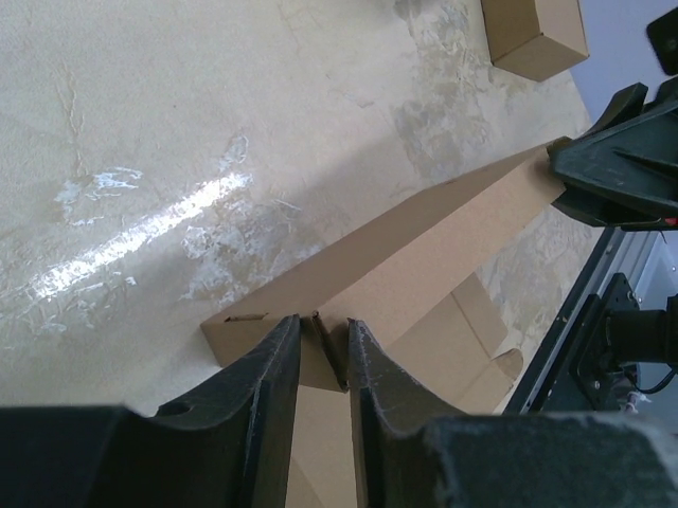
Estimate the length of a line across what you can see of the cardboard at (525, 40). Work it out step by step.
True span: about 11.9 cm
Edges: (487, 40), (585, 40)
Span in pixels = 585 - 487 = 98 px
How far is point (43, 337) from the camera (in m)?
0.201
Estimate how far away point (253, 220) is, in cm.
27.4
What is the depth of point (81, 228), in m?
0.216
